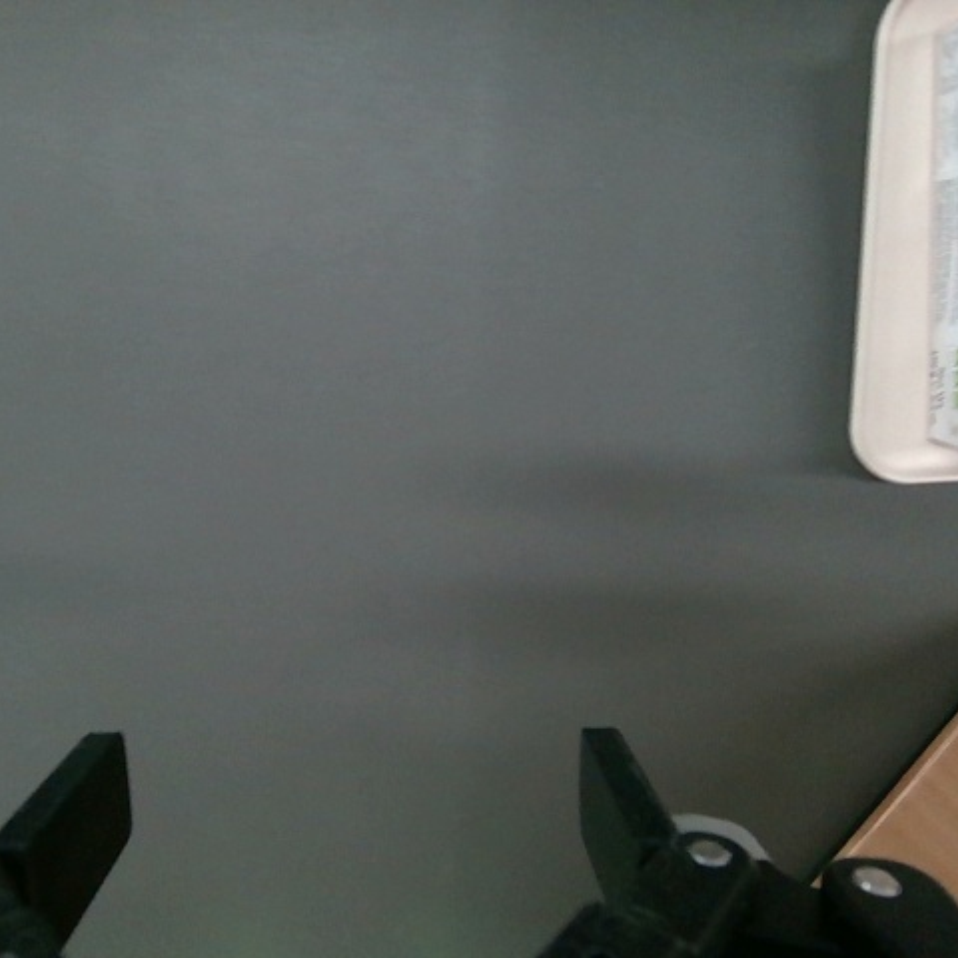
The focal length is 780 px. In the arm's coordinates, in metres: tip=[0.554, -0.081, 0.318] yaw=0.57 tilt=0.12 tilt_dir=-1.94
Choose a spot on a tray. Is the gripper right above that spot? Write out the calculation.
Tray: pixel (883, 260)
Going straight down, the gripper lands at: (432, 453)
Error right in the image ≈ 0.245 m
Error up in the image ≈ 0.109 m
Image right, in the arm's axes = (cos(yaw), sin(yaw)) = (cos(0.57), sin(0.57)) = (0.842, 0.540)
Image up, in the arm's axes = (-sin(yaw), cos(yaw)) = (-0.540, 0.842)
Move = error right × image right + error up × image up = 0.245 × (0.842, 0.540) + 0.109 × (-0.540, 0.842) = (0.147, 0.224) m
New position = tip + move = (0.554, -0.081) + (0.147, 0.224) = (0.701, 0.143) m
Distance to move = √(0.147² + 0.224²) = 0.268 m
Lined up (within 0.02 m)? 0.268 ≥ 0.02, so no
